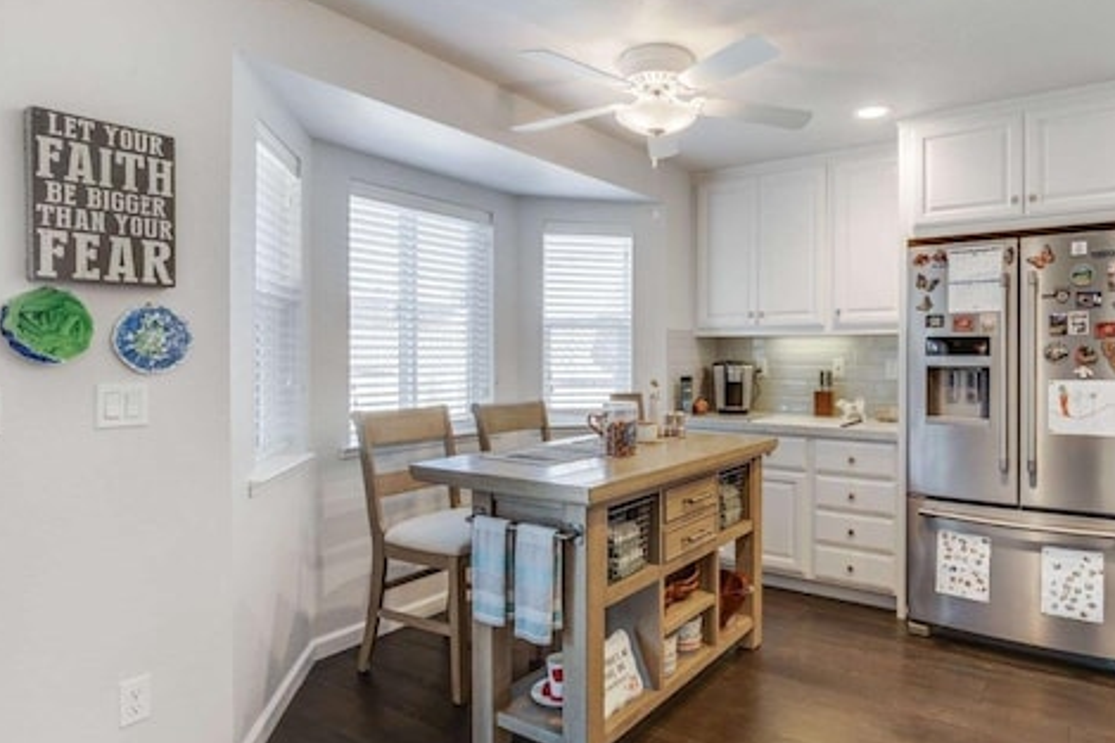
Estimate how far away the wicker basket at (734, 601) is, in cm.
307.2
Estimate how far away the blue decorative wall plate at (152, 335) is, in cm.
190.5
